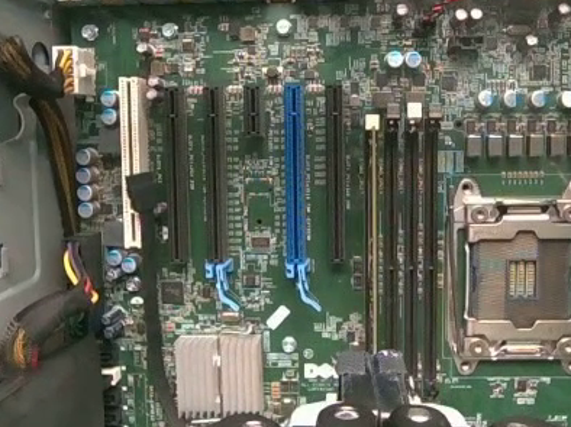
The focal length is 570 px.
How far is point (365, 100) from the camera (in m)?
0.292
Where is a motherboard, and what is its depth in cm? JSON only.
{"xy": [383, 180], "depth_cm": 29.3}
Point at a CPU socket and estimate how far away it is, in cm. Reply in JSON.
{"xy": [522, 254], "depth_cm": 29.2}
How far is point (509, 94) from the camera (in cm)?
28.1
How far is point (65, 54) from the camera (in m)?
0.270
